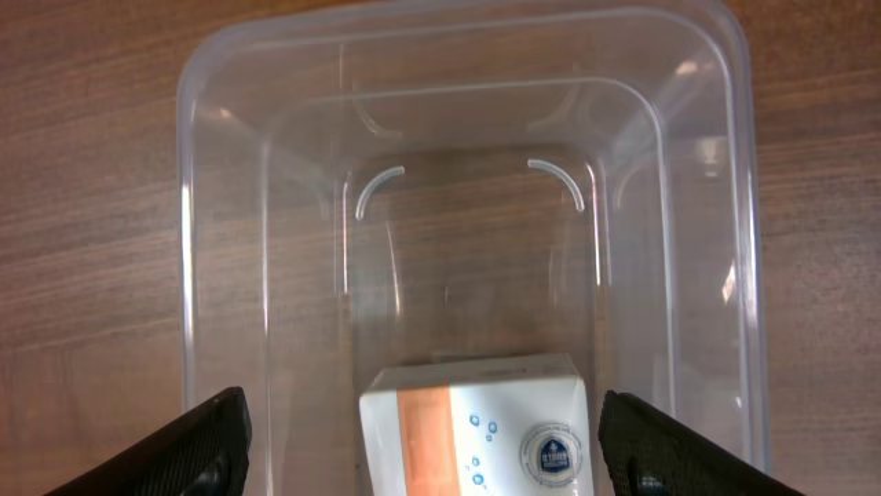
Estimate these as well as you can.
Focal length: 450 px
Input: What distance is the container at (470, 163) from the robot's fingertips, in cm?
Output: Roughly 13.0cm.
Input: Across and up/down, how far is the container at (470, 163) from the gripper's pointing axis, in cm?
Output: 1.4cm to the right, then 2.1cm up.
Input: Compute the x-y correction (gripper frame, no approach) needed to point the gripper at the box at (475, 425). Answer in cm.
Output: 1.3cm to the right, then 4.7cm down.
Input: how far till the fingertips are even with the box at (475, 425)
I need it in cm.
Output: Roughly 4.1cm.
